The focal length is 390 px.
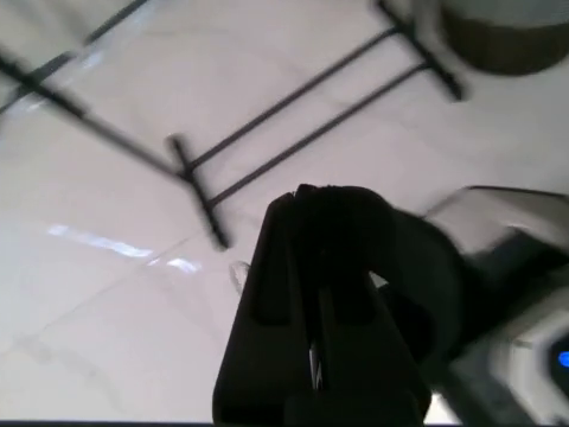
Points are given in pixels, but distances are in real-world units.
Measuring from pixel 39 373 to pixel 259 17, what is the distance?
1297 millimetres

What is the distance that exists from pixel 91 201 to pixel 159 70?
0.49 metres

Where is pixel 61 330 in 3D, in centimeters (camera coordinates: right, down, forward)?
(-68.6, 35.9, 113.4)

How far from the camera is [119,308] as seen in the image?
1.10 meters

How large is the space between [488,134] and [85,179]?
1.20 m

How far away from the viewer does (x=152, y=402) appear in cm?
99.5

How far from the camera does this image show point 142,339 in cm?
105.0

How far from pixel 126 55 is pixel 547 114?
1.29 metres

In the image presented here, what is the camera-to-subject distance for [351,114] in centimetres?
104.7

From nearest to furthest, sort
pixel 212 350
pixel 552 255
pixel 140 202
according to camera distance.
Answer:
pixel 552 255
pixel 212 350
pixel 140 202

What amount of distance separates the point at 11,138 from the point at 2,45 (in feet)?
1.10

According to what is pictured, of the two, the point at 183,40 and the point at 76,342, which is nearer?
the point at 76,342

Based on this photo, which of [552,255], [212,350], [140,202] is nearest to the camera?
[552,255]

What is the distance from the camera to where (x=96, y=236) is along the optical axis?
1.19 meters

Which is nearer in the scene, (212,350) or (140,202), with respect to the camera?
(212,350)

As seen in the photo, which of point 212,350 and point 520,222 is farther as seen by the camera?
point 212,350

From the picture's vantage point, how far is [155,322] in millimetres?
1052

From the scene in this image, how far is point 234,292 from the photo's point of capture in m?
1.01

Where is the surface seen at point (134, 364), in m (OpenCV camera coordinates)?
(-0.416, 0.420, 1.038)

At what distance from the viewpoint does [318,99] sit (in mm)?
1086

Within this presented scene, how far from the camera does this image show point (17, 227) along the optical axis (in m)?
1.29

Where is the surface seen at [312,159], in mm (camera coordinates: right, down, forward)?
(73, -144, 1046)

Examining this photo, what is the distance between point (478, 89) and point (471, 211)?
462mm
